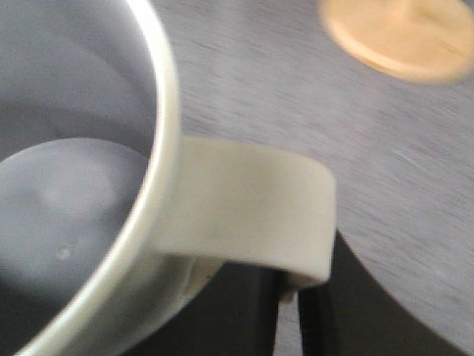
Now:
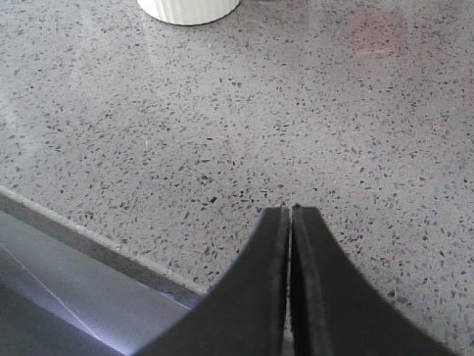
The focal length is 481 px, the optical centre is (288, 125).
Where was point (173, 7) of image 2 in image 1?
out of view
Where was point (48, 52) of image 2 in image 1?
out of view
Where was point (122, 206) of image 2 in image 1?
out of view
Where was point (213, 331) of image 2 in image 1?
on the gripper
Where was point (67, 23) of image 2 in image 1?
out of view
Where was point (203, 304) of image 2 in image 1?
on the gripper
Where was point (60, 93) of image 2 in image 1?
out of view
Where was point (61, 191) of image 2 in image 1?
out of view
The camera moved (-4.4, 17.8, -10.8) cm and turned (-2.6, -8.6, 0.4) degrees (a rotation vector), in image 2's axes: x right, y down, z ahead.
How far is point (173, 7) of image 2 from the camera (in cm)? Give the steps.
Same point in image 1: out of view, so can't triangulate
Estimated depth: about 30.7 cm
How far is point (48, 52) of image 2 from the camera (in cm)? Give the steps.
Same point in image 1: out of view, so can't triangulate
Estimated depth: about 29.9 cm
